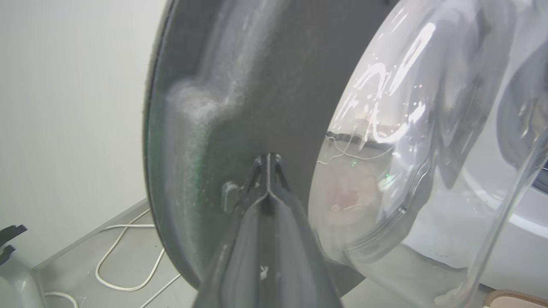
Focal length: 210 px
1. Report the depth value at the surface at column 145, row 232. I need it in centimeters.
Maybe 81.3 centimeters.
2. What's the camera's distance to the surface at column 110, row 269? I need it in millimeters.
Depth: 679 millimeters.
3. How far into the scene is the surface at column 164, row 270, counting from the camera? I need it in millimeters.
Around 657 millimeters.
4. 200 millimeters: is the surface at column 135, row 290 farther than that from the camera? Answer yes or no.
yes
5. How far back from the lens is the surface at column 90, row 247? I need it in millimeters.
I'd estimate 770 millimeters.
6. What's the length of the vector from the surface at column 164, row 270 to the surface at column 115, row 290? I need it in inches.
It comes to 5.8 inches.
